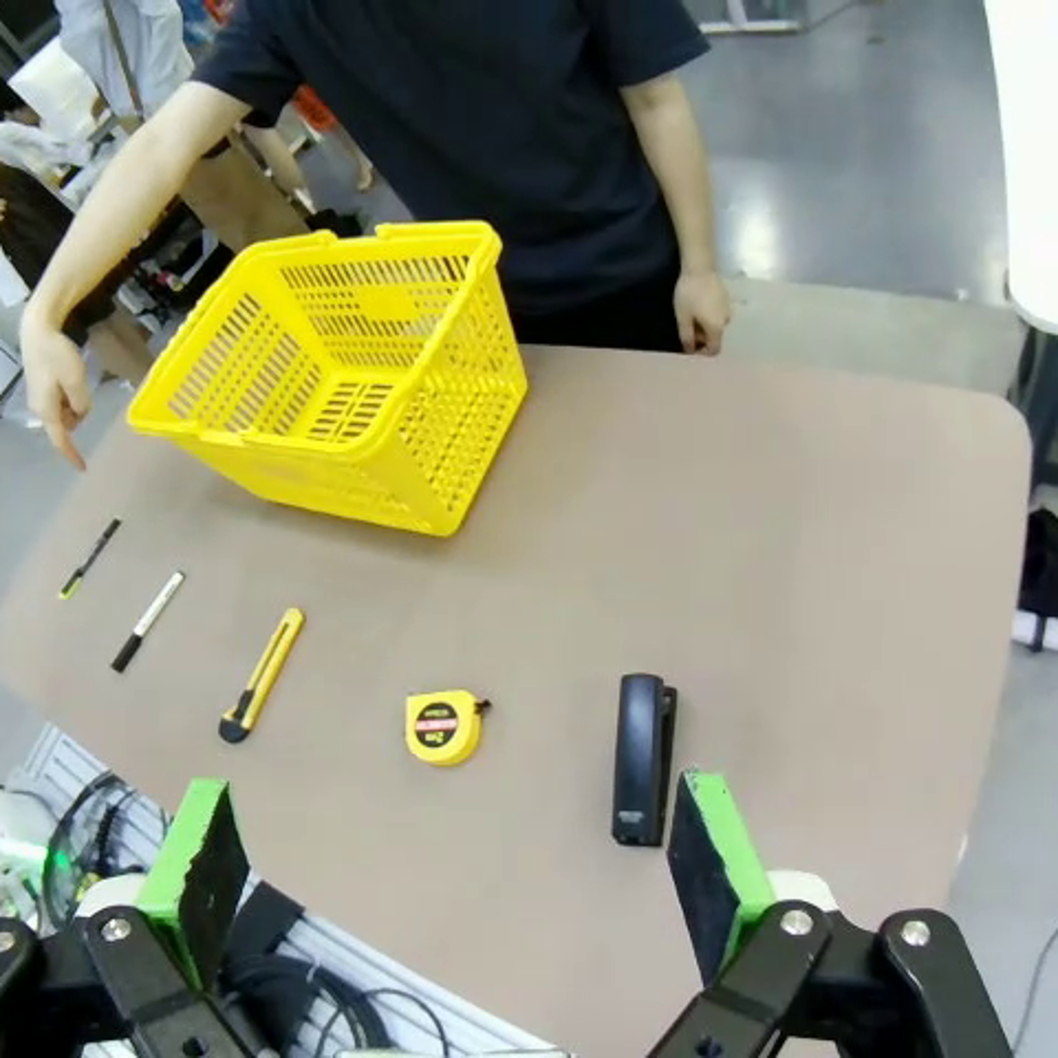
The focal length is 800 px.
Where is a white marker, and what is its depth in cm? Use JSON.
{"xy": [162, 600], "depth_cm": 88.7}
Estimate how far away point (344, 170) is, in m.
3.096
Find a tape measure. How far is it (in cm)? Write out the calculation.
Position in the image: (444, 717)
Opposite edges: (406, 728), (481, 728)
Size in the image = 481 - 406 = 75 px
Actual size ~ 6.1 cm
Depth = focal length * actual size / size in the image = 800 * 6.1 / 75 = 65.1 cm
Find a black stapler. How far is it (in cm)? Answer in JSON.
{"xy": [646, 699], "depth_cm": 52.3}
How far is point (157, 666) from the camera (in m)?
0.839
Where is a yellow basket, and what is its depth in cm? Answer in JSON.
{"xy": [347, 375], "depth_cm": 93.0}
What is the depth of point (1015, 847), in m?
1.061
